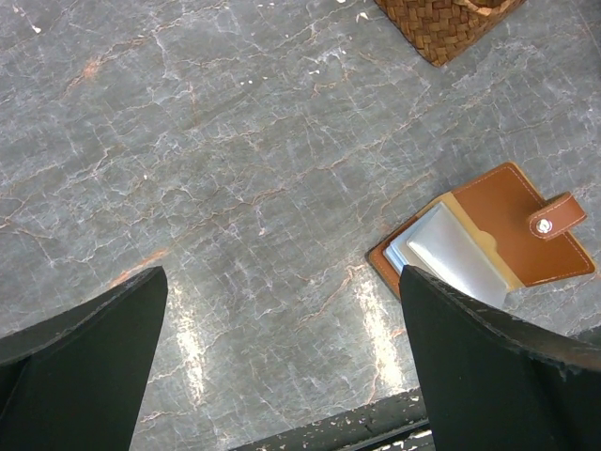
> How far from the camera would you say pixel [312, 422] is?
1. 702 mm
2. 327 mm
2
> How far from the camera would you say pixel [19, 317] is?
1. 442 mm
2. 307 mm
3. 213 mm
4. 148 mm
2
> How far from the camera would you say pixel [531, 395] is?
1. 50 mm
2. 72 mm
2
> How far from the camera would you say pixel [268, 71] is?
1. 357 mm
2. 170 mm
1
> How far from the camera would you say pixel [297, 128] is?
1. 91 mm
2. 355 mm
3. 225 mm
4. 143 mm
2
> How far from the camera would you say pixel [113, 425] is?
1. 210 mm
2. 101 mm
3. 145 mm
2
